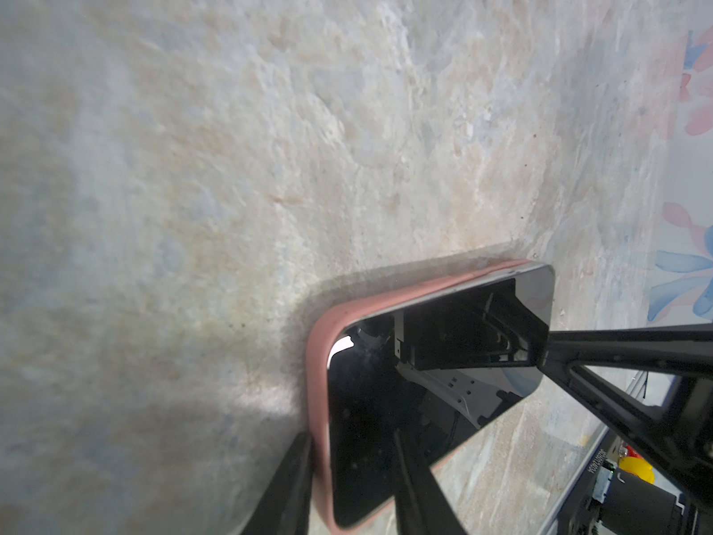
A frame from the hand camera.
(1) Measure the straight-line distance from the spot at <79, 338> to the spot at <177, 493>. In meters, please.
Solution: about 0.044 m
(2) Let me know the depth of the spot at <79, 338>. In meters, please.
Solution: about 0.059 m
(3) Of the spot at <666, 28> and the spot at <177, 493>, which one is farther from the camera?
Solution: the spot at <666, 28>
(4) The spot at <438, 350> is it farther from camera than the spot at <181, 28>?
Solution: yep
